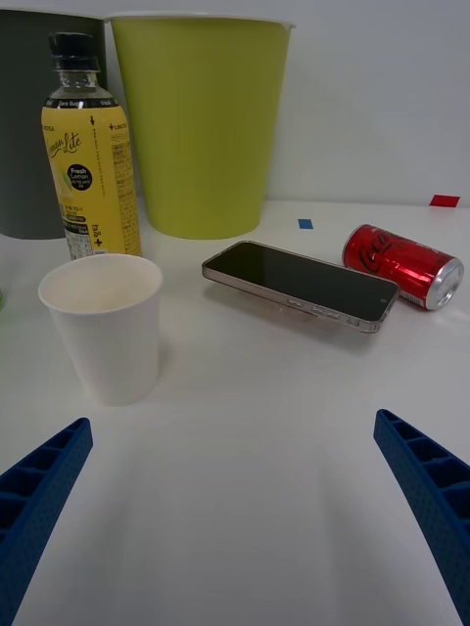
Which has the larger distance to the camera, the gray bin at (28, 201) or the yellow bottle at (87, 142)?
the gray bin
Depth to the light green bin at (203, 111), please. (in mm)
about 397mm
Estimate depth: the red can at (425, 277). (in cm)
about 34.3cm
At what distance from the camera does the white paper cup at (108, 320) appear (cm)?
about 20.5cm
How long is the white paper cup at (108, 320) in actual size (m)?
about 0.099m
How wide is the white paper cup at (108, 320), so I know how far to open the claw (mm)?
about 60mm
